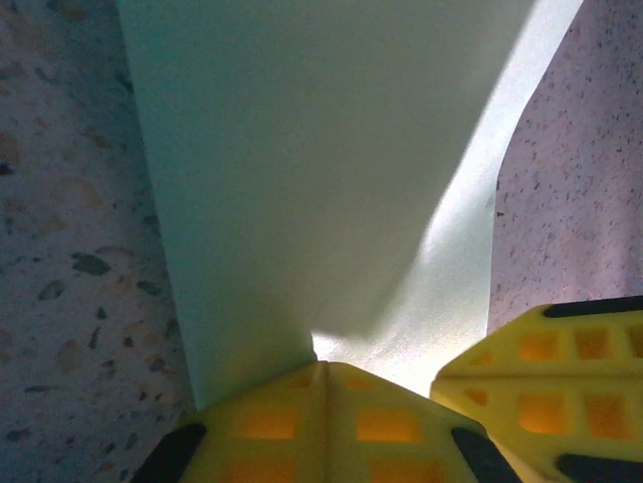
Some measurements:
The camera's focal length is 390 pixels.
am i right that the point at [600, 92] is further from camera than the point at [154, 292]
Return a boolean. True
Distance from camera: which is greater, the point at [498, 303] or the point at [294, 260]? Of the point at [498, 303] and the point at [294, 260], the one with the larger depth is the point at [498, 303].
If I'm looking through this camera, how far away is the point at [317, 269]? The z-distance from the camera to the point at [317, 269] is 8.3 centimeters.
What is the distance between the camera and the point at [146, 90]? The point at [146, 90] has a depth from the camera of 5.4 centimeters.
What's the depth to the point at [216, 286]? The camera is separated from the point at [216, 286] by 7.0 centimeters.
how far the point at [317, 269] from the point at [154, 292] The real-world distance between the point at [317, 269] and the point at [154, 292] is approximately 3.3 centimeters.
